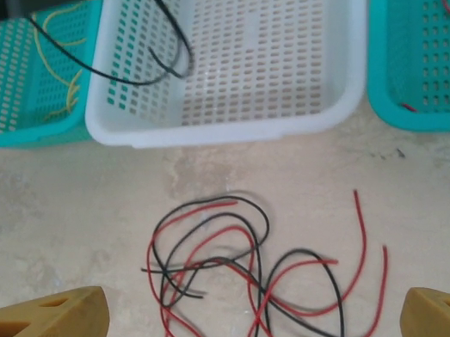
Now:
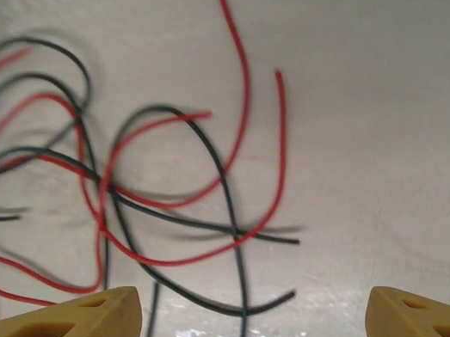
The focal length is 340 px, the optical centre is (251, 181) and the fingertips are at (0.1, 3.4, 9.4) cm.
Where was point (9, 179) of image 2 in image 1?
[200, 272]
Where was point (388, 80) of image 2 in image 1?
out of view
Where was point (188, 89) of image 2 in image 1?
[326, 244]
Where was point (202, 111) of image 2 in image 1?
[333, 259]
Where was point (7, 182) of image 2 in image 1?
[199, 274]
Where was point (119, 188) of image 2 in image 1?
[270, 294]
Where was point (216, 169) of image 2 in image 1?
[336, 297]
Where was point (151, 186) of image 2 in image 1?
[290, 298]
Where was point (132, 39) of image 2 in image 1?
[298, 209]
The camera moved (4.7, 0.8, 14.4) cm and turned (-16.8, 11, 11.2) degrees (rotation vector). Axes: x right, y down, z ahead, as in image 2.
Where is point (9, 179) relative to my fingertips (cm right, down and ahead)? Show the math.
Match in image 1: (200, 272)
Lens distortion: small
With the camera's turn undone = (200, 272) rotated by (16.8, -11, -11.2) degrees = (143, 187)
Parallax in x = 143 - 9 = 134 px
Pixels from centre = 143 - 251 = -108 px
Depth = (focal length * move right - pixels from centre * move ahead) / parallax = (340 * 4.7 - (-108) * 14.4) / 134 = (1598 - (-1555.2)) / 134 = 3153.2 / 134 = 23.5 cm
Right of the camera: about -17.0 cm
Down from the camera: about -0.1 cm
From the fingertips = (right, down, depth) - fingertips = (-17.0, -0.1, 23.5) - (0.1, 3.4, 9.4) = (-17.1, -3.5, 14.1) cm
Would the fingertips close on that exact spot? no
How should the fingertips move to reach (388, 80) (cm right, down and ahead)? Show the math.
Match in image 1: out of view, so can't triangulate
Depth by eye: about 18.1 cm
Right of the camera = (x - centre x) * depth / focal length = (388 - 251) * 18.1 / 340 = 7.3 cm
Down from the camera = (y - centre y) * depth / focal length = (80 - 181) * 18.1 / 340 = -5.4 cm
From the fingertips = (right, down, depth) - fingertips = (7.3, -5.4, 18.1) - (0.1, 3.4, 9.4) = (7.2, -8.8, 8.7) cm
Would the fingertips close on that exact spot? no
